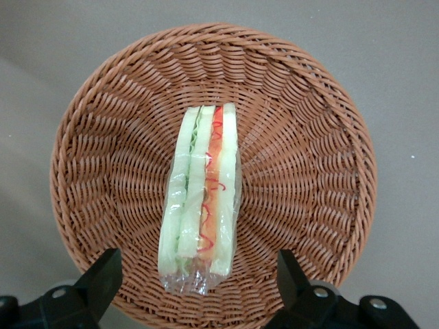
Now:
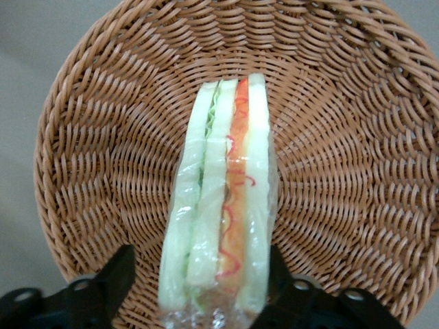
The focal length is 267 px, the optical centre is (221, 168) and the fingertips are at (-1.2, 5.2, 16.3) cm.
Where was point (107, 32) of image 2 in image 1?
[116, 68]
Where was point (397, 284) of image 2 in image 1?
[327, 265]
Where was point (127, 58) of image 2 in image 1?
[129, 85]
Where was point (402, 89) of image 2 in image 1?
[333, 123]
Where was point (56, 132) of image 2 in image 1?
[70, 141]
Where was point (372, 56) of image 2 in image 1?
[313, 98]
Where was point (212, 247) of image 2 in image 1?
[195, 232]
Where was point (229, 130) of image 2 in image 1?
[207, 148]
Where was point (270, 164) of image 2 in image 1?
[236, 174]
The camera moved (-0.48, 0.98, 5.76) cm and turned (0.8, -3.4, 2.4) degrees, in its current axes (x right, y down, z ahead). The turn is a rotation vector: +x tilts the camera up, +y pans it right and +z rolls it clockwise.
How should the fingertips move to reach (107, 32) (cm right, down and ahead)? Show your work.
In image 1: (116, 68)
Lens distortion: small
With the camera's turn undone = (116, 68) rotated by (-0.8, 3.4, -2.4) degrees = (130, 78)
Shift in y = 78 - 32 = 46 px
Pixels from centre = 78 - 168 = -90 px
Depth = (focal length · move down - pixels from centre · move ahead) / shift = (267 · 0.98 - (-90) · 5.76) / 46 = (261.66 - (-518.4)) / 46 = 780.06 / 46 = 17.0 cm
Right of the camera = (x - centre x) · depth / focal length = (107 - 221) · 17.0 / 267 = -7.3 cm
Down from the camera = (y - centre y) · depth / focal length = (32 - 168) · 17.0 / 267 = -8.7 cm
Offset = (right, down, depth) - fingertips = (-7.3, -8.7, 17.0) - (-1.2, 5.2, 16.3) = (-6.1, -13.9, 0.7) cm
Between the fingers? no
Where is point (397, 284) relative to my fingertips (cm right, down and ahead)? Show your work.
In image 1: (327, 265)
Lens distortion: small
With the camera's turn undone = (327, 265) rotated by (-0.8, 3.4, -2.4) degrees = (351, 267)
Shift in x = 351 - 397 = -46 px
Pixels from centre = 351 - 221 = 130 px
Depth = (focal length · move right - pixels from centre · move ahead) / shift = (267 · (-0.48) - 130 · 5.76) / (-46) = (-128.16 - 748.8) / (-46) = -876.96 / (-46) = 19.1 cm
Right of the camera = (x - centre x) · depth / focal length = (397 - 221) · 19.1 / 267 = 12.6 cm
Down from the camera = (y - centre y) · depth / focal length = (284 - 168) · 19.1 / 267 = 8.3 cm
Offset = (right, down, depth) - fingertips = (12.6, 8.3, 19.1) - (-1.2, 5.2, 16.3) = (13.8, 3.1, 2.8) cm
Between the fingers? no
